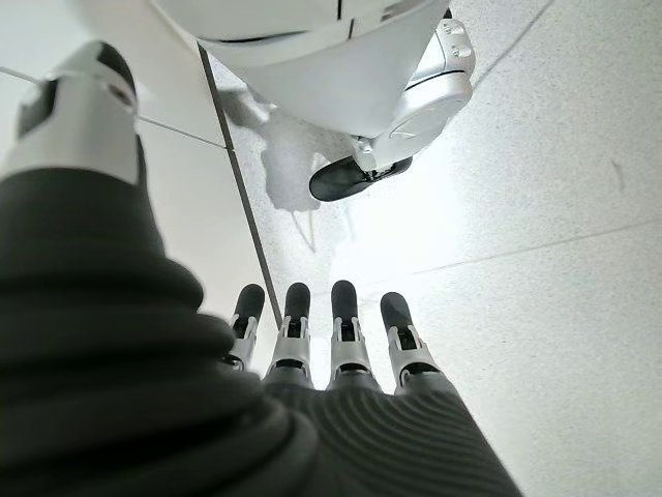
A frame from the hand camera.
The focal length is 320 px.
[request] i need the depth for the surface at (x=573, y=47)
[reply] It's 523 mm away.
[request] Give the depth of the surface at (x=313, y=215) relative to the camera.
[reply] 597 mm from the camera.
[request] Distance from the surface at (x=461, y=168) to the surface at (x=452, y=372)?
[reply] Somewhere around 367 mm.
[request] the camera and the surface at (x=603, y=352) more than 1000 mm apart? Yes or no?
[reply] no
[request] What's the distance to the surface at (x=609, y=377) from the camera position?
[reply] I'd say 574 mm.
